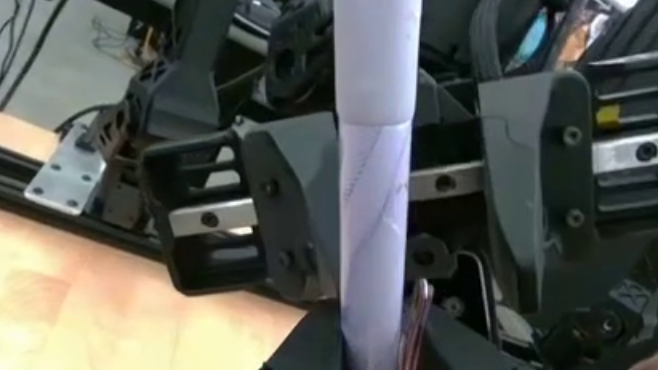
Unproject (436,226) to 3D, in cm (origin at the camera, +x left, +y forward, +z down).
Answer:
(-3.6, 17.3, 1.4)

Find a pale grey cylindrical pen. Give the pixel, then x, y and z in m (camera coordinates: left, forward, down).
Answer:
(377, 124), at (-0.007, 0.076, -0.009)

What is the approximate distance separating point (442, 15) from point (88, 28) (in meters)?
3.801

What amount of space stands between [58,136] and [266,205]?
52.5 cm

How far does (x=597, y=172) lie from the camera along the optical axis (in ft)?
0.529

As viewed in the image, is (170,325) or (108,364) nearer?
(108,364)

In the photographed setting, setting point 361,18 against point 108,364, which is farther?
point 108,364

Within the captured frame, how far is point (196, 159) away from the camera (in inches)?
7.13

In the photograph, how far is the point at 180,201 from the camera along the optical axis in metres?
0.178

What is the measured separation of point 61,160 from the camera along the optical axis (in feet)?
1.698

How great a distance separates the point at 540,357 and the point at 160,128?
22.77 inches

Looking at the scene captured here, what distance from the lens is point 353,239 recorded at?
83 mm

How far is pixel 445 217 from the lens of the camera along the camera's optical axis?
0.171 metres

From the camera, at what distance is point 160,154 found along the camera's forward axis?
0.180 metres

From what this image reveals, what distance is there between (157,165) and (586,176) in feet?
0.447

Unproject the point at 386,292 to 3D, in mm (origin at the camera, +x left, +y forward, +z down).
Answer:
(-9, 84, 18)

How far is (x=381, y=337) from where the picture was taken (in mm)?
86
